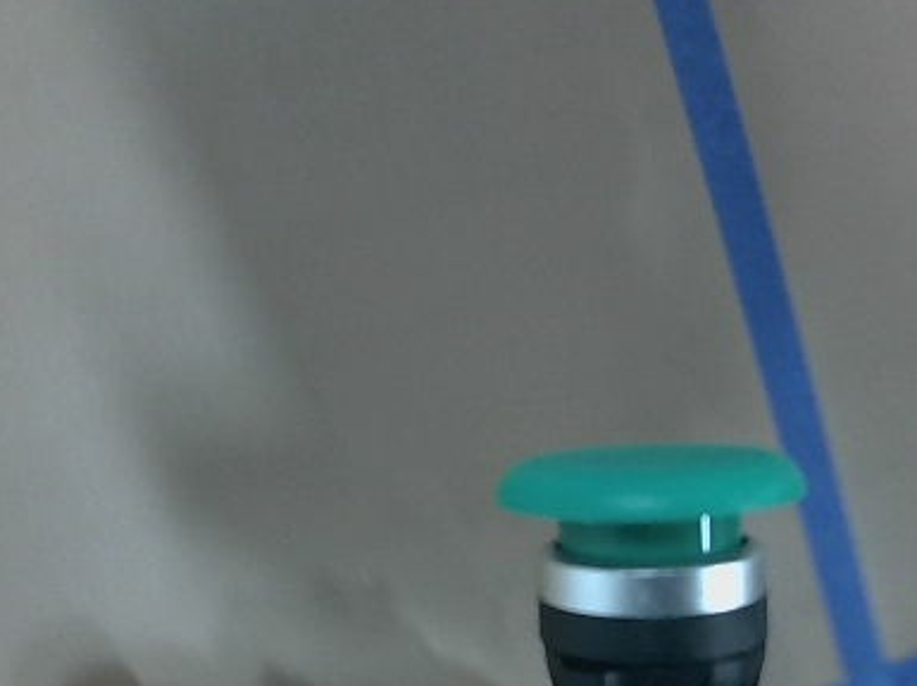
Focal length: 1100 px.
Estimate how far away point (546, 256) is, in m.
0.21
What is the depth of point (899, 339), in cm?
22.8
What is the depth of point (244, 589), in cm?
21.8
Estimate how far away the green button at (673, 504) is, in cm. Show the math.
Real size ≈ 3.4 cm
Opposite edges: (518, 510), (794, 501)
Size in the image = √((794 − 518)² + (510 − 501)²) = 276 px
Distance from the camera = focal length × real size / size in the image = 1100 × 3.4 / 276 = 13.6 cm
